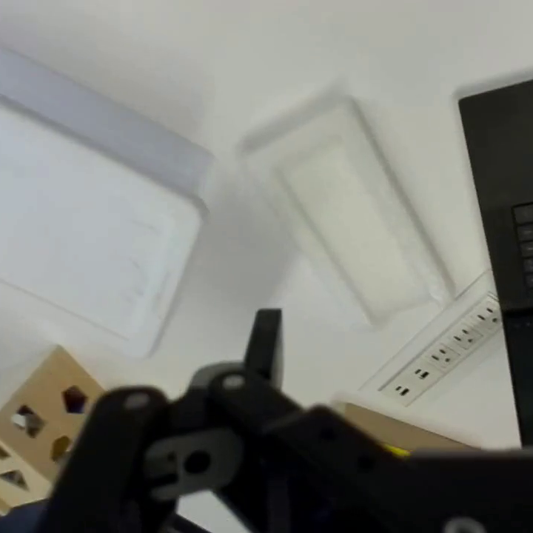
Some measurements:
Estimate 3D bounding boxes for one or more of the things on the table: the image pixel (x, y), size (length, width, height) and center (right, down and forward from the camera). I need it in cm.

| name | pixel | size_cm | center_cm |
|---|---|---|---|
| white rectangular tray | [323, 175] | [23.2, 12.0, 2.1] | [8.1, -4.1, 52.6] |

